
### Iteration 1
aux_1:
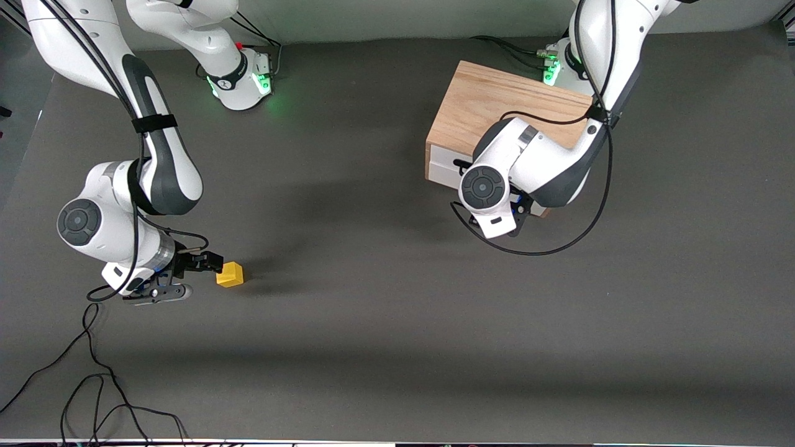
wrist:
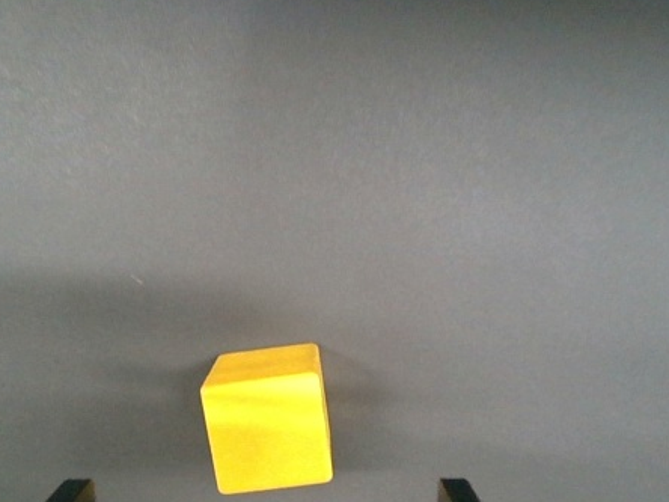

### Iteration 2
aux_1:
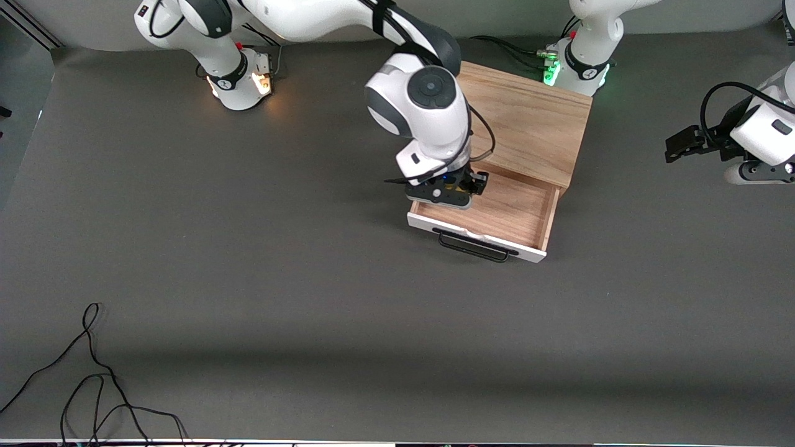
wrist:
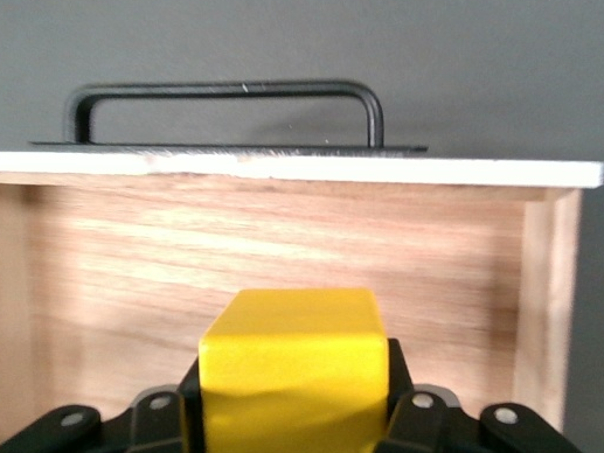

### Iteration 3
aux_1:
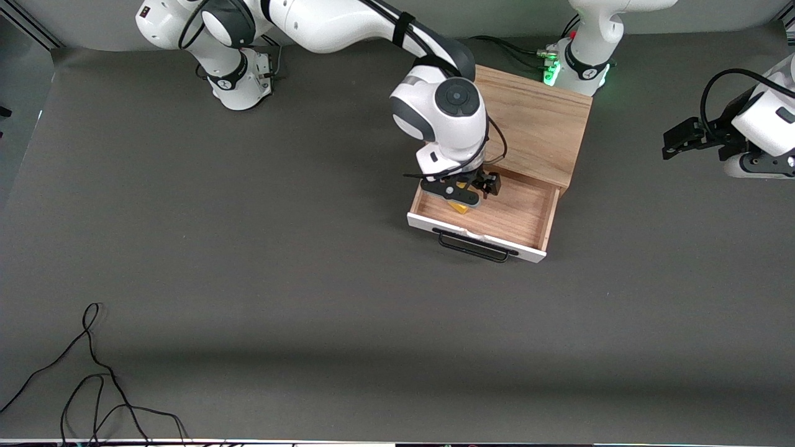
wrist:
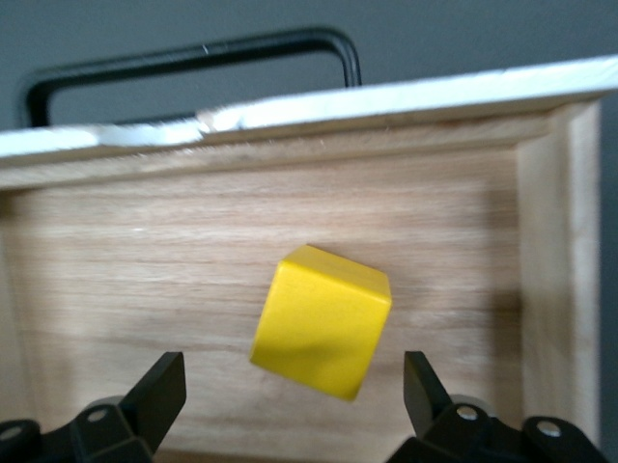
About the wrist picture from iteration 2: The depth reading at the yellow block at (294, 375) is 12.0 cm.
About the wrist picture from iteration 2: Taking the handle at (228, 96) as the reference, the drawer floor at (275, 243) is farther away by 4.5 cm.
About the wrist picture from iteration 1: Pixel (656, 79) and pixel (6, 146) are 30.5 cm apart.
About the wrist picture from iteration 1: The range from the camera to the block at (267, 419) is 23.6 cm.
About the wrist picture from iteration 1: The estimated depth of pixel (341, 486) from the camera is 29.4 cm.
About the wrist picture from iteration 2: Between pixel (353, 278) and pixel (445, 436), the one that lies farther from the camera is pixel (353, 278).
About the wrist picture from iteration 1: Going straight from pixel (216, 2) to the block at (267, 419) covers 18.7 cm.
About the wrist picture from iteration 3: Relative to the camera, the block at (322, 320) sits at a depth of 16.7 cm.
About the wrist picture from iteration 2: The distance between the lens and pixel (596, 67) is 30.2 cm.
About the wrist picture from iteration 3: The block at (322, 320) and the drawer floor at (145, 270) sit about 12.5 cm from each other.
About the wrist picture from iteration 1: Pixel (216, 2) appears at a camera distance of 26.9 cm.
